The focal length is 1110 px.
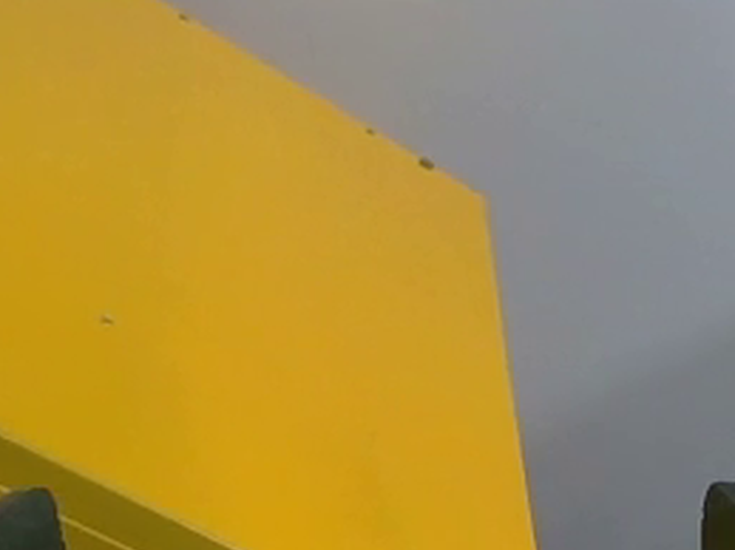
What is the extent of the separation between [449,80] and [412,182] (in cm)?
12.4

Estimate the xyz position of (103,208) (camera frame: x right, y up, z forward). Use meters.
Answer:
(-0.078, 0.019, 0.332)

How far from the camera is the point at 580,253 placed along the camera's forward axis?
0.686 metres

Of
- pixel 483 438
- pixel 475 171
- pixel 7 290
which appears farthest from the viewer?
pixel 475 171

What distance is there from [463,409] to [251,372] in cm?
8.2

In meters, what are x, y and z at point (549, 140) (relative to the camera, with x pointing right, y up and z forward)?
(0.105, 0.076, 0.644)

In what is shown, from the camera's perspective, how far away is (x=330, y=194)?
1.454ft

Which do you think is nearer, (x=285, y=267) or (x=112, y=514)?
(x=112, y=514)

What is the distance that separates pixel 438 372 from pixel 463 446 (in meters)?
0.039

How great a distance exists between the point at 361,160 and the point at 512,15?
0.156 m

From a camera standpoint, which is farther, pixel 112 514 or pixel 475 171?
pixel 475 171

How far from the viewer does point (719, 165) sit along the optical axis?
66.8 cm

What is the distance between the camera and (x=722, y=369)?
0.753 metres

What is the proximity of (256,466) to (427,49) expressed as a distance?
1.259ft

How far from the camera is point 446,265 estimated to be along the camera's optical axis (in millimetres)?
452

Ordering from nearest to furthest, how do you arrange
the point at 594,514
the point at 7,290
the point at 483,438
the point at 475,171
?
the point at 7,290, the point at 483,438, the point at 475,171, the point at 594,514

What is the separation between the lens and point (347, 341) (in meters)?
0.346

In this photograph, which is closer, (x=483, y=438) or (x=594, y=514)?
(x=483, y=438)

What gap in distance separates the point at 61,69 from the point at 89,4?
0.083 m

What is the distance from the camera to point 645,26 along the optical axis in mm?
616

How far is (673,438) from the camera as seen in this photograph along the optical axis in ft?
2.555

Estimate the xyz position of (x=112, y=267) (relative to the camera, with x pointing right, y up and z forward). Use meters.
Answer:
(-0.070, 0.001, 0.307)

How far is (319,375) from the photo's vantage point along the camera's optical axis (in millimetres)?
320
